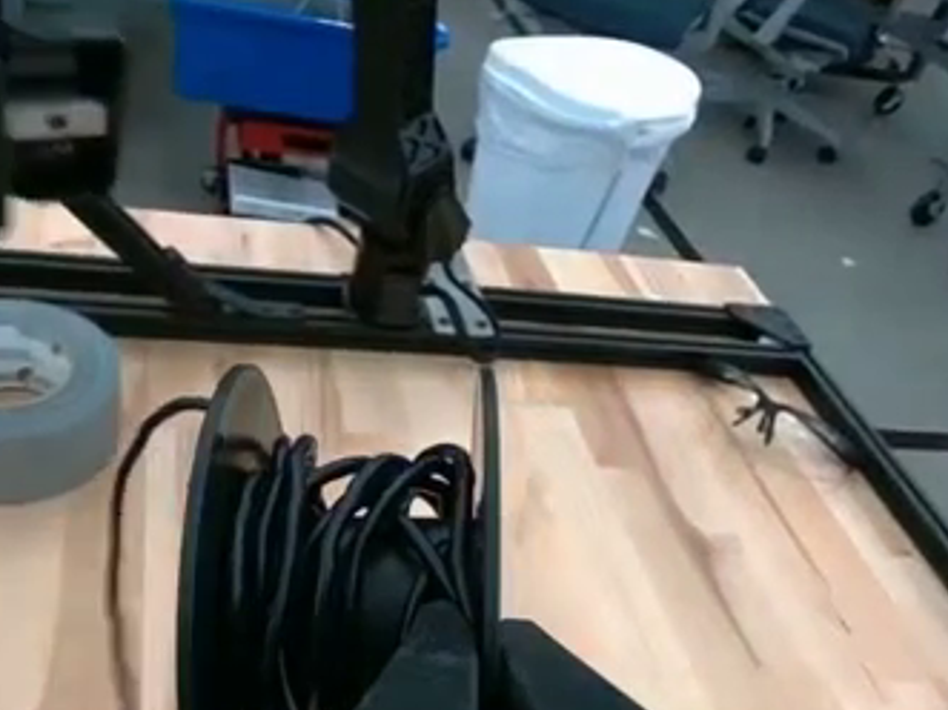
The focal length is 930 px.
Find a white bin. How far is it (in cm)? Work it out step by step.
Position in the image: (585, 107)
Edges: (475, 132), (666, 151)
Size in the image = √((666 - 475)² + (151 - 132)²) = 192 px
Real size ≈ 37.8 cm
Depth = focal length × real size / size in the image = 930 × 37.8 / 192 = 183.1 cm
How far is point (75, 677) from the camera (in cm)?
45.7
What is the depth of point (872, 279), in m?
2.84
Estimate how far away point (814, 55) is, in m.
3.33
